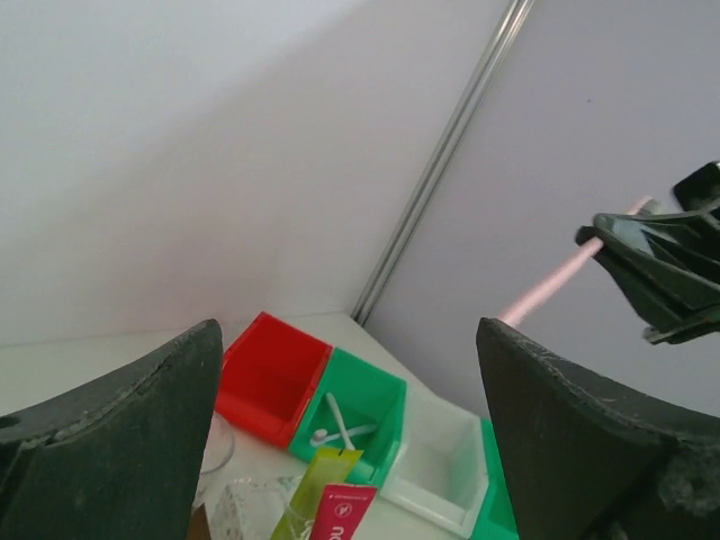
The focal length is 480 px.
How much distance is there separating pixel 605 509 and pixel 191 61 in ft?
1.839

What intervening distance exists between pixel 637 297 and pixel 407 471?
1.536ft

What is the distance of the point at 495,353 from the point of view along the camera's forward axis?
0.131 meters

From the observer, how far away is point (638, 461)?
66 millimetres

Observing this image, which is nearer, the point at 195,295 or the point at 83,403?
the point at 83,403

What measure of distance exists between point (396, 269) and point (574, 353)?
375 millimetres

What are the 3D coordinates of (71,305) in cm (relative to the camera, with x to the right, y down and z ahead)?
(-35.1, 4.3, 58.1)

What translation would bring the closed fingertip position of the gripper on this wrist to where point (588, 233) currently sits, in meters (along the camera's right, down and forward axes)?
(0.136, -0.039, 0.132)

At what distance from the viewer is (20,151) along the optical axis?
0.455 meters

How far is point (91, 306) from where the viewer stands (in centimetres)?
60.1

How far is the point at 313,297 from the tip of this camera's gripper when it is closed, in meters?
0.774

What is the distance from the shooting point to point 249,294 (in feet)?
2.593

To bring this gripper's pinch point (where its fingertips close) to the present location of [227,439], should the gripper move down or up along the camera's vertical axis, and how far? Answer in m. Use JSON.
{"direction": "down", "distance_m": 0.182}

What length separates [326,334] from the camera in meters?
0.906

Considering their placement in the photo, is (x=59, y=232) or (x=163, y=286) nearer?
(x=59, y=232)

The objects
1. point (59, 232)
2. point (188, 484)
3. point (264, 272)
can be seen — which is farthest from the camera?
point (264, 272)

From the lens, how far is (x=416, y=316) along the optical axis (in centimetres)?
97.4

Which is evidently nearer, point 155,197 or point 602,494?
point 602,494

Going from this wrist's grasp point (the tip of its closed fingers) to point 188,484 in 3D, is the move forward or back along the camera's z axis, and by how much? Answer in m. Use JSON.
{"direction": "back", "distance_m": 0.032}

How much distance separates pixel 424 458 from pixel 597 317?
0.352 meters

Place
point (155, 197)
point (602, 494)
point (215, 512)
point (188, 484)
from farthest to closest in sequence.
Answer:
point (155, 197), point (215, 512), point (188, 484), point (602, 494)

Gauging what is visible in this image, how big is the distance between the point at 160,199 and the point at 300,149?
0.210 meters

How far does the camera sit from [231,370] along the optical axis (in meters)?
0.626

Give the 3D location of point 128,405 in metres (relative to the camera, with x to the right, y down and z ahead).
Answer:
(-0.042, 0.025, 0.087)

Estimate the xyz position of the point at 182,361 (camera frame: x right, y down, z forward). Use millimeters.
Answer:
(-42, 22, 114)

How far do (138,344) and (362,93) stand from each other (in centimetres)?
47.8

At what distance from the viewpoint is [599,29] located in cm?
76.2
